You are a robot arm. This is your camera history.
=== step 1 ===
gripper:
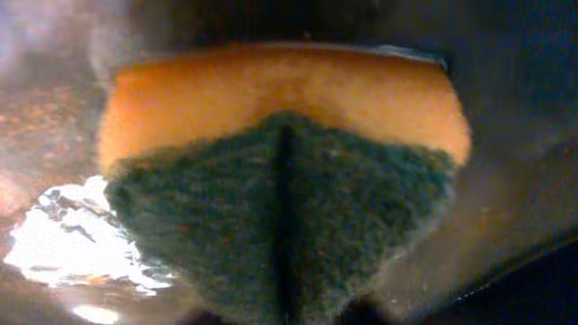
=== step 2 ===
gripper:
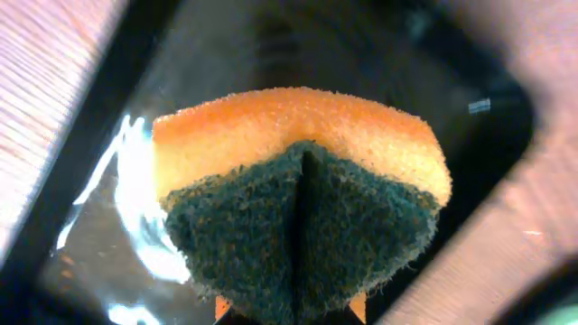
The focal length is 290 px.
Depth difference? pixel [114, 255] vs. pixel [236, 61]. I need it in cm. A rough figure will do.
3
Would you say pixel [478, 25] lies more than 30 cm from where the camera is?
nope
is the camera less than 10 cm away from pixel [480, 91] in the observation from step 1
yep
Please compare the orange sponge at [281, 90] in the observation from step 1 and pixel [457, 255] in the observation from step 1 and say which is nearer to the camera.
orange sponge at [281, 90] in the observation from step 1
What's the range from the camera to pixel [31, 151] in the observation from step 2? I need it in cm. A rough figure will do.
15
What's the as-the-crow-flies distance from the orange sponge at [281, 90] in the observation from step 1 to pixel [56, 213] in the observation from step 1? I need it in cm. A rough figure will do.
7
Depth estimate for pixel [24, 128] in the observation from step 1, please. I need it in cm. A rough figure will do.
6
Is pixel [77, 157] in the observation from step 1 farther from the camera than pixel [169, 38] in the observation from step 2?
nope
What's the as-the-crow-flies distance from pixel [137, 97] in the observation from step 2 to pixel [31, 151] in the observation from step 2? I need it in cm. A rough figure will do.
6
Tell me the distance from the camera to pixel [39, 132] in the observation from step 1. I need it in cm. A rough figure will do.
6
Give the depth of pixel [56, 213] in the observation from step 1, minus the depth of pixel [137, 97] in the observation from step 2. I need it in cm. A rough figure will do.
-7
